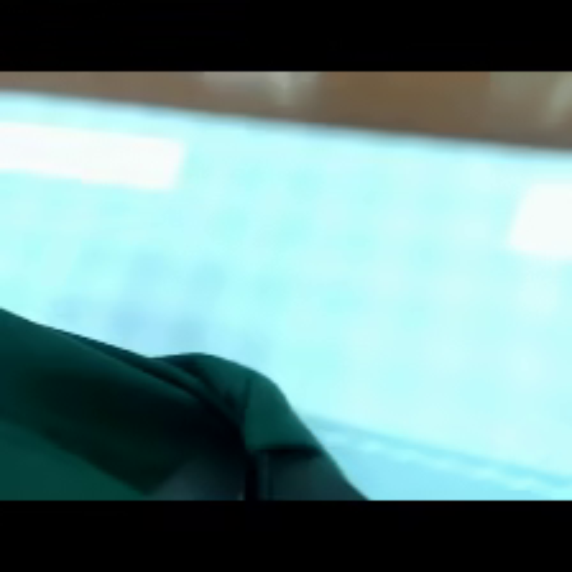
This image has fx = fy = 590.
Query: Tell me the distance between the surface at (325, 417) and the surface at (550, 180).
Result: approximately 36.1 cm
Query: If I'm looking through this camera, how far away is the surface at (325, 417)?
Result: approximately 58.3 cm
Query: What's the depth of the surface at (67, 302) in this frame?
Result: approximately 67.9 cm
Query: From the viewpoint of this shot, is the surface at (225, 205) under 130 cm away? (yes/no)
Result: yes
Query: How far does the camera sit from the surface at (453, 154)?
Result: approximately 67.2 cm
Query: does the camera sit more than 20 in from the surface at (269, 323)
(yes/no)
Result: yes
